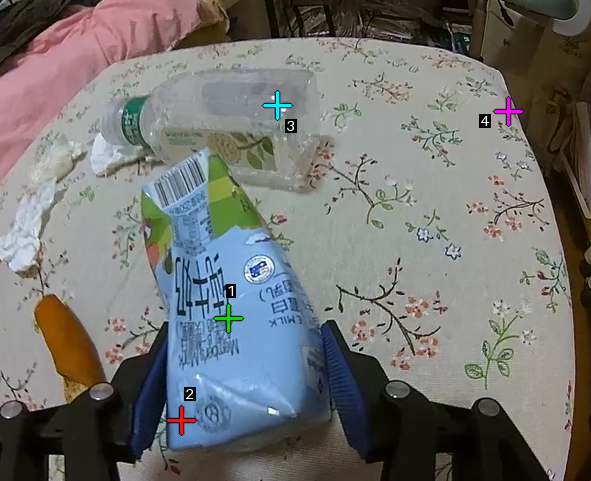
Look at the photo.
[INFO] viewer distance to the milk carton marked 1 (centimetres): 9.5
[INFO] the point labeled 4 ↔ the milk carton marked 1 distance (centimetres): 28.6
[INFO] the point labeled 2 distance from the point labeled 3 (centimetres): 14.5
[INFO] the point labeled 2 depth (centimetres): 7.5
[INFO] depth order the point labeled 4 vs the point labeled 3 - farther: point labeled 4
